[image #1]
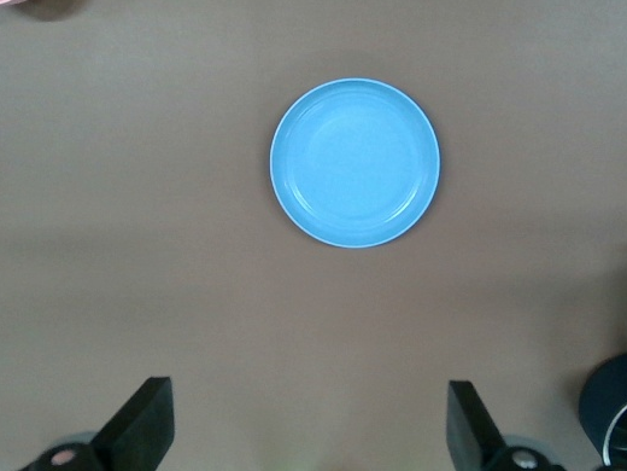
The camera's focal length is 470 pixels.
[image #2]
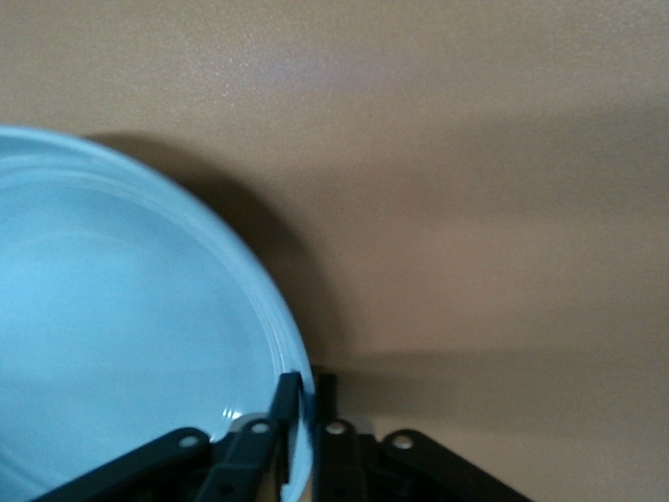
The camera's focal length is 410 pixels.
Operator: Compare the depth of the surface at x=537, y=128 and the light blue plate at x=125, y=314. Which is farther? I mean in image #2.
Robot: the light blue plate at x=125, y=314
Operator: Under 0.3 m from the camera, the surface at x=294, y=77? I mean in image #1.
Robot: no
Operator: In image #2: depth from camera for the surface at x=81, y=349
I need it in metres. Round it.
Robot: ~0.18 m
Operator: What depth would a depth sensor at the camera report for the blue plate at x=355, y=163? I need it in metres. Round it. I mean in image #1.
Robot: ~0.56 m
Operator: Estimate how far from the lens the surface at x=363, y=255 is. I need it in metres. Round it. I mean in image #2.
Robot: ~0.15 m
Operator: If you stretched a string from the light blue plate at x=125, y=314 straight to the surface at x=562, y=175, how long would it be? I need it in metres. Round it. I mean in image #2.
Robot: ~0.17 m
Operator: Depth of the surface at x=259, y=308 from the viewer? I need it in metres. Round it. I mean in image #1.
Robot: ~0.63 m
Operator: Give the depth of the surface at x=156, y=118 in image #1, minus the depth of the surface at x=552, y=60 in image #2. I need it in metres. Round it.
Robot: 0.46 m
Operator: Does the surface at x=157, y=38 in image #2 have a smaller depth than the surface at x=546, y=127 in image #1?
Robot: yes
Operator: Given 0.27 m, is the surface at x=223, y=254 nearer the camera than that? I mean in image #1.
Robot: no
